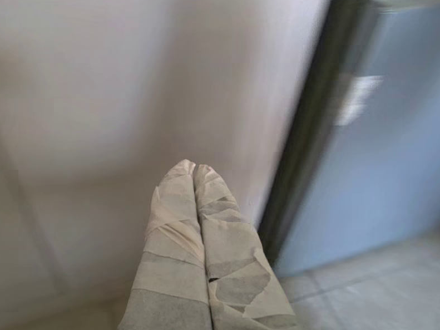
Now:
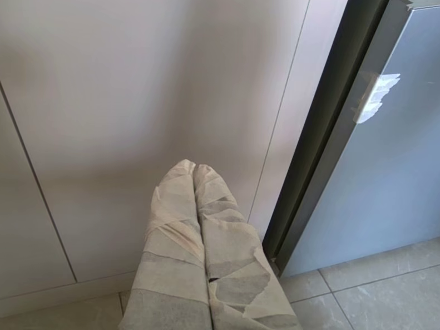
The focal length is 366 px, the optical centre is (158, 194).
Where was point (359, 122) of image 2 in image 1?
[343, 124]
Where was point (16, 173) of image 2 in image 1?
[0, 183]
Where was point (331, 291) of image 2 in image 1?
[320, 290]
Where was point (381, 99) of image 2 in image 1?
[365, 101]
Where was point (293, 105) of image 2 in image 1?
[277, 107]
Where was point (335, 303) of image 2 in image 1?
[325, 303]
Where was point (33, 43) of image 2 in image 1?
[13, 50]
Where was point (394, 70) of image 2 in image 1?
[374, 72]
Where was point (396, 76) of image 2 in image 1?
[378, 78]
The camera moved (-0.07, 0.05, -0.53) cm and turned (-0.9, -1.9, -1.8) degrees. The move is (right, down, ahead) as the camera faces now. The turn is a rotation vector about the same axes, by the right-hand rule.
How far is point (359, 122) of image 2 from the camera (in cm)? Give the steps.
Match in image 1: (343, 124)
Lens distortion: small
Without the rotation = (343, 124) rotated by (0.9, 1.9, 1.8) degrees = (361, 123)
Shift in x = 361 - 359 = 2 px, too small to triangulate
Estimated depth ≈ 61.2 cm
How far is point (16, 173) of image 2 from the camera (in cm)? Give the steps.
Match in image 1: (0, 183)
Lens distortion: small
Without the rotation = (0, 183) rotated by (0.9, 1.9, 1.8) degrees = (15, 173)
Shift in x = 15 - 16 = -1 px, too small to triangulate
Estimated depth ≈ 61.0 cm
